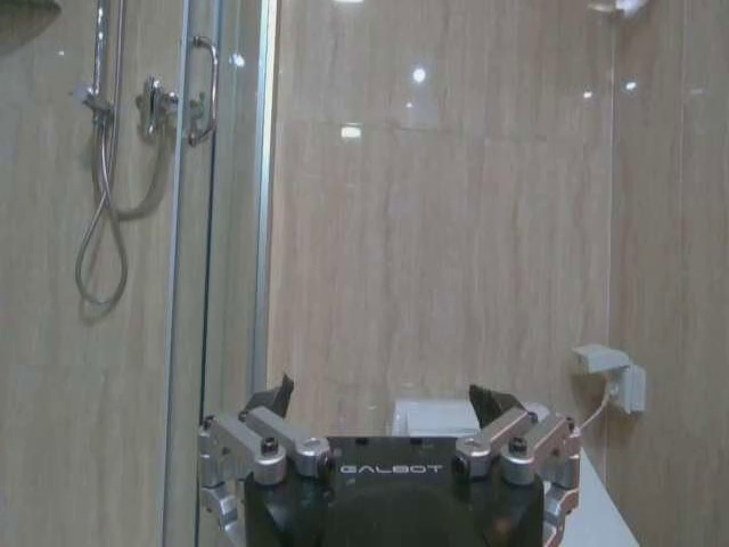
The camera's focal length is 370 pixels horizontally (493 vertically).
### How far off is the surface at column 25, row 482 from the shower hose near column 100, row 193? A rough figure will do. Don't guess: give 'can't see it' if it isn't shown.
64 cm

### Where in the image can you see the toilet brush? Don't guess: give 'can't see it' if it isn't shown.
can't see it

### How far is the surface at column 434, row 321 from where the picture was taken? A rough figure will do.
111 cm

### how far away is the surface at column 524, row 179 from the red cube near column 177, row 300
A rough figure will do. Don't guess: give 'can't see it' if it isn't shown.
can't see it

